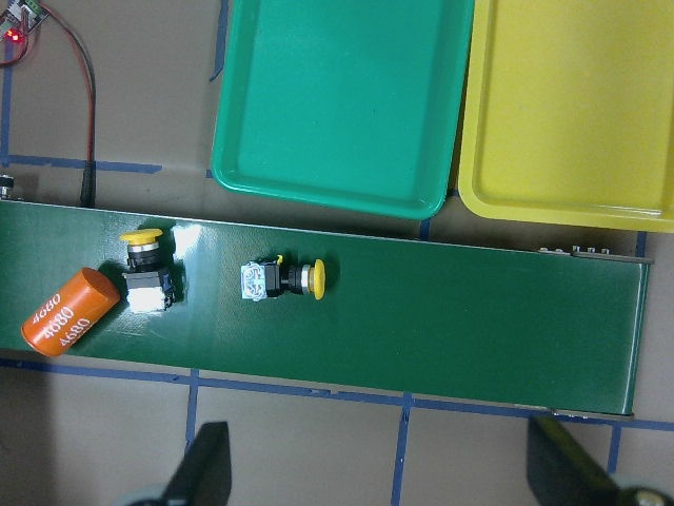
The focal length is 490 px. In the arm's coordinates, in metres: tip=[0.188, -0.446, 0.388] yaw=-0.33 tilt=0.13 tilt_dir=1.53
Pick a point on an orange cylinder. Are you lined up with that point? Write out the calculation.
Orange cylinder: at (80, 303)
Where the gripper would land: (365, 315)
Gap right in the picture ≈ -0.270 m
Gap up in the picture ≈ 0.020 m
Picture right, in the arm's axes = (cos(yaw), sin(yaw)) = (cos(-0.33), sin(-0.33)) = (0.946, -0.324)
Picture up, in the arm's axes = (-sin(yaw), cos(yaw)) = (0.324, 0.946)
Move = gap right * picture right + gap up * picture up = -0.270 * (0.946, -0.324) + 0.020 * (0.324, 0.946) = (-0.249, 0.106) m
Goal = tip + move = (0.188, -0.446) + (-0.249, 0.106) = (-0.061, -0.340) m
Distance to move = sqrt((-0.249)^2 + 0.106^2) = 0.271 m
Lined up (within 0.02 m)? 0.271 >= 0.02, so no
